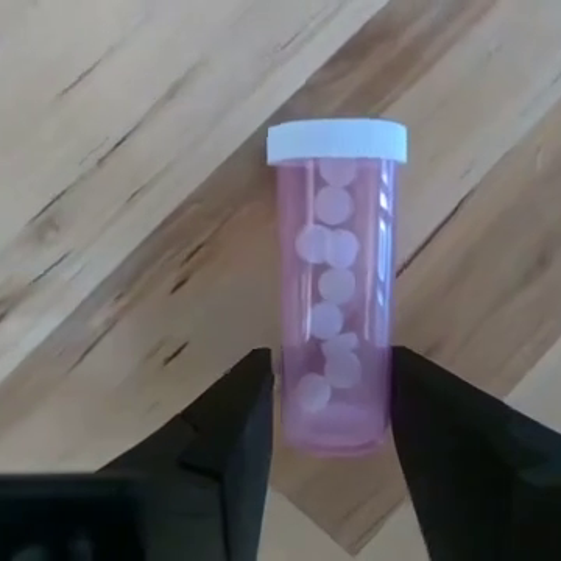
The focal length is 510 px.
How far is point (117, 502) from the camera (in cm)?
3.6
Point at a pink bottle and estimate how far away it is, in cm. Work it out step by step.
Position in the image: (337, 156)
Opposite edges: (337, 119), (337, 454)
Size in the image = 454 - 119 = 335 px
Actual size ~ 6.8 cm
Distance = focal length * actual size / size in the image = 510 * 6.8 / 335 = 10.4 cm
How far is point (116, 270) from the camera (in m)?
0.107
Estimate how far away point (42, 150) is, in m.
0.102
